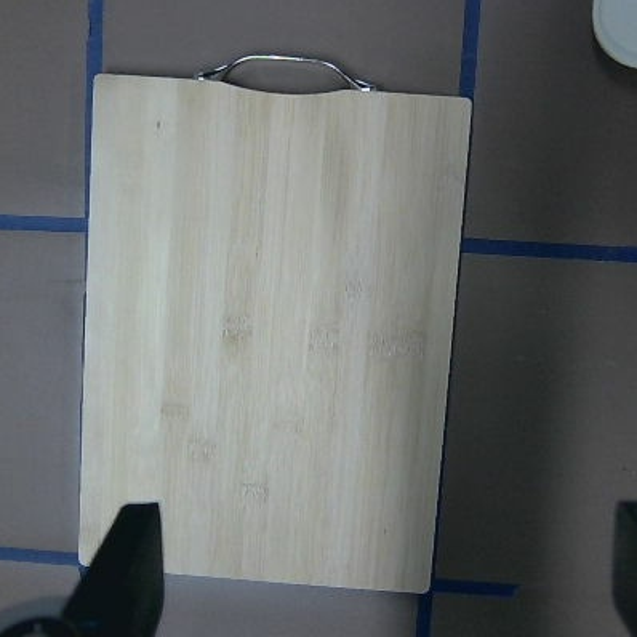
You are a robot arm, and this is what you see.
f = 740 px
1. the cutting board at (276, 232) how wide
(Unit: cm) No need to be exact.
24
